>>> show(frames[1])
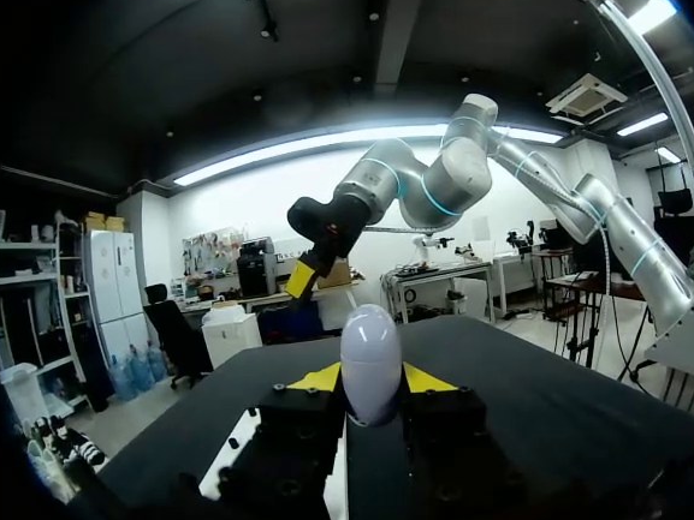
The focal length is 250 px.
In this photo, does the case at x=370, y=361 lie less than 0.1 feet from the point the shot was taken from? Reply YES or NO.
NO.

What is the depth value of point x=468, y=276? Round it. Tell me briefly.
Point x=468, y=276 is at a depth of 9 feet.

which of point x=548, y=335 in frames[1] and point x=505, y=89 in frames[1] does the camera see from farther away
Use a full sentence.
Depth comparison of point x=548, y=335 in frames[1] and point x=505, y=89 in frames[1]: the farther is point x=505, y=89 in frames[1].

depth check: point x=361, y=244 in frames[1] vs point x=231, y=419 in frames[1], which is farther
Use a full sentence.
In terms of distance to the camera, between point x=361, y=244 in frames[1] and point x=231, y=419 in frames[1] the larger belongs to point x=361, y=244 in frames[1].

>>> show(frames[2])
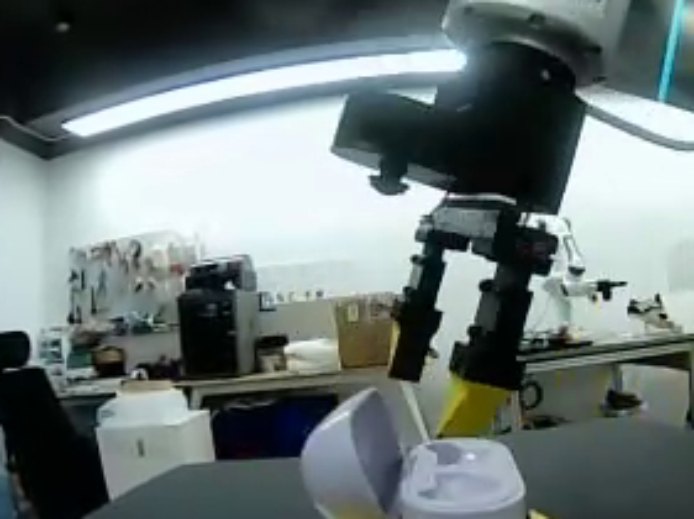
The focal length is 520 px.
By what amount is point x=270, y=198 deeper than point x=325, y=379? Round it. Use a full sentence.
Seen from the camera, point x=270, y=198 lies further off than point x=325, y=379 by about 3 feet.

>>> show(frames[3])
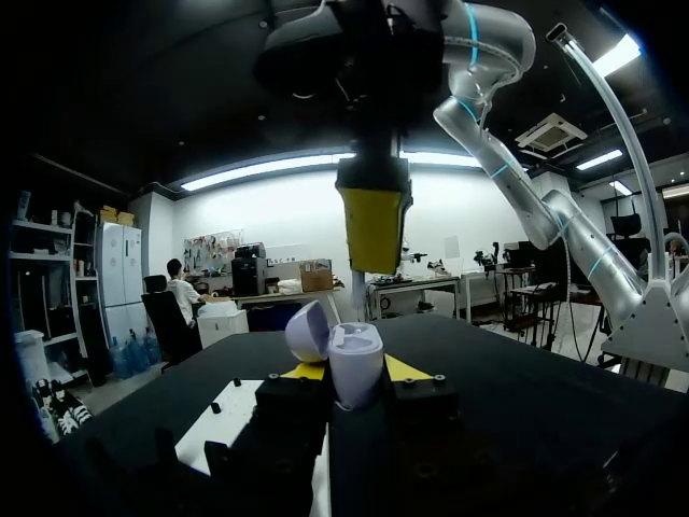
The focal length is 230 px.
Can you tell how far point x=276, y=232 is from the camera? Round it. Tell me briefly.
The photo places point x=276, y=232 at a depth of 10 feet.

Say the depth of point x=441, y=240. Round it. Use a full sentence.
From the viewpoint of this photo, point x=441, y=240 is 11 feet away.

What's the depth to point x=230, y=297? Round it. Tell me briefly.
In camera coordinates, point x=230, y=297 has a depth of 8 feet.

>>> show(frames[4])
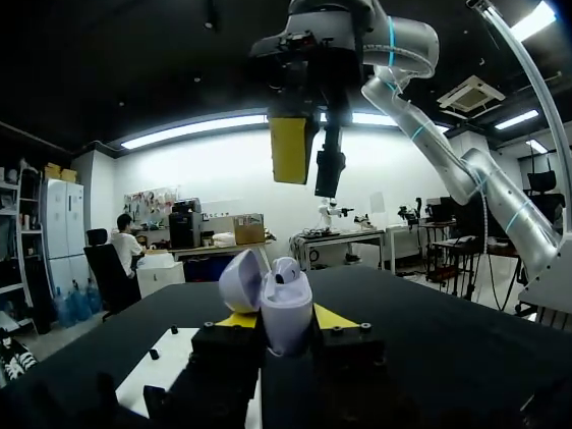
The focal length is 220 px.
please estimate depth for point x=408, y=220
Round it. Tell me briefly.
Along the camera's viewing axis, point x=408, y=220 is 9 feet out.

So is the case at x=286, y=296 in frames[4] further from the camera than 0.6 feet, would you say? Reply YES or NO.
NO.

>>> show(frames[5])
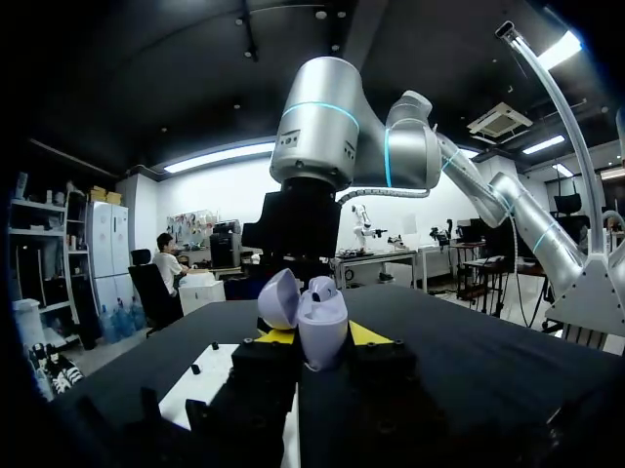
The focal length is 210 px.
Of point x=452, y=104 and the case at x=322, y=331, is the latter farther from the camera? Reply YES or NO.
NO.

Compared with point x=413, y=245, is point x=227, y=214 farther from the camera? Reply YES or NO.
YES.

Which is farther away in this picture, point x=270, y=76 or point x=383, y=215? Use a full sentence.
Between point x=270, y=76 and point x=383, y=215, the one lying at greater depth is point x=383, y=215.

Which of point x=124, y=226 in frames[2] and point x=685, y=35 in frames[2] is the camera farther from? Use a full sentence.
Of point x=124, y=226 in frames[2] and point x=685, y=35 in frames[2], the one farther from the camera is point x=124, y=226 in frames[2].

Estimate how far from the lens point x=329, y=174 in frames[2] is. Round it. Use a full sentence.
The camera sees point x=329, y=174 in frames[2] at a depth of 11 feet.

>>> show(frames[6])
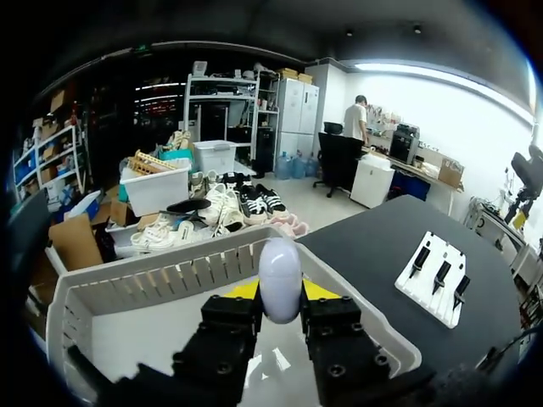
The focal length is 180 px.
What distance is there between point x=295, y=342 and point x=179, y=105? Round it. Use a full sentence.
Taking depth into account, point x=295, y=342 and point x=179, y=105 are 12 feet apart.

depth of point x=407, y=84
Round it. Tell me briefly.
Point x=407, y=84 lies at roughly 7 feet from the camera.

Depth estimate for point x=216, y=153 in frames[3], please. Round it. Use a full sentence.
The range from the camera to point x=216, y=153 in frames[3] is 9 feet.

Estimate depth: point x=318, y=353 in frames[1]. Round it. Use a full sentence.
The range from the camera to point x=318, y=353 in frames[1] is 2 feet.

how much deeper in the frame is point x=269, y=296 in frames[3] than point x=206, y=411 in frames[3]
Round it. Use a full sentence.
The extra depth of point x=269, y=296 in frames[3] over point x=206, y=411 in frames[3] is 7 feet.

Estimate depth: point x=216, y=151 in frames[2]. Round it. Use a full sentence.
From where the picture was taken, point x=216, y=151 in frames[2] is about 12 feet away.

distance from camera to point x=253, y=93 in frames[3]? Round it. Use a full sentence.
The estimated depth of point x=253, y=93 in frames[3] from the camera is 6 feet.

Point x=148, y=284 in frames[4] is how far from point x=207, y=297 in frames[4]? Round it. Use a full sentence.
In the real scene, point x=207, y=297 in frames[4] and point x=148, y=284 in frames[4] are separated by 6 feet, point to point.

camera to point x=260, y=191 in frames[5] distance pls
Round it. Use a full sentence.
Measured from the camera, point x=260, y=191 in frames[5] is 10 feet away.

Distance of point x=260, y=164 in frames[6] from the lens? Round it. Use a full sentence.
From the lens, point x=260, y=164 in frames[6] is about 10 feet away.

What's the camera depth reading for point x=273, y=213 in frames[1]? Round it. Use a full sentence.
The distance from the camera to point x=273, y=213 in frames[1] is 11 feet.

